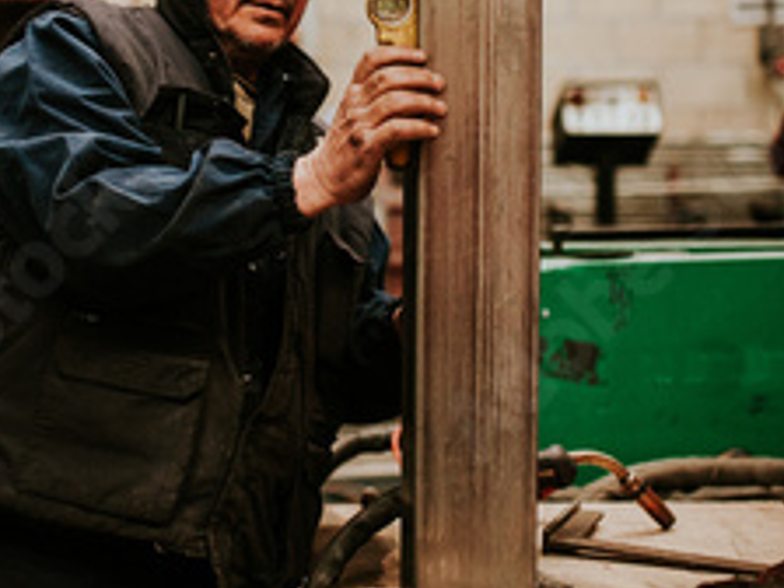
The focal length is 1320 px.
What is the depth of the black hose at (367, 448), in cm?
169.1
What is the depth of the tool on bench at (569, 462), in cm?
141.2
